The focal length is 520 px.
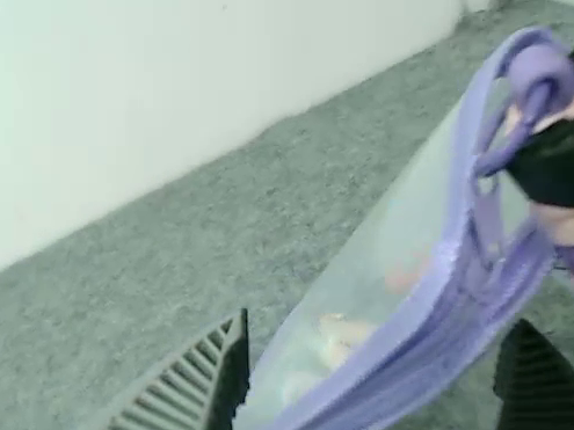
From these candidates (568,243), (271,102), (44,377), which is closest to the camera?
(568,243)

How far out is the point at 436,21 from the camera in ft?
2.02

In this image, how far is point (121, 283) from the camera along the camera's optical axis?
0.40m

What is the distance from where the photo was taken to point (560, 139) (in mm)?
101

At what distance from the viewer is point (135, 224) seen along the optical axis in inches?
17.90

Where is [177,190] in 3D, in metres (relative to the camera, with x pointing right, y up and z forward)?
(-0.100, 0.022, 0.485)

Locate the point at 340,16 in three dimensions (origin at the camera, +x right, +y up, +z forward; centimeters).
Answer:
(5.4, 19.9, 53.8)

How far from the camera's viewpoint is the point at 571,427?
9.0 cm

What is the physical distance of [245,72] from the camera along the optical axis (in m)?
0.51

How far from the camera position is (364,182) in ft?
1.43

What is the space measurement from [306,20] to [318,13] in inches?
0.58

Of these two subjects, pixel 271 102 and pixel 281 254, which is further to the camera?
pixel 271 102

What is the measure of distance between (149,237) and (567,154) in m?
0.38

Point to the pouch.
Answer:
[409, 297]

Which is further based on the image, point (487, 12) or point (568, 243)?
point (487, 12)

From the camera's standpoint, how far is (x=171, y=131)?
486 millimetres

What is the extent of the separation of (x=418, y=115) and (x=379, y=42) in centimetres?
12.4
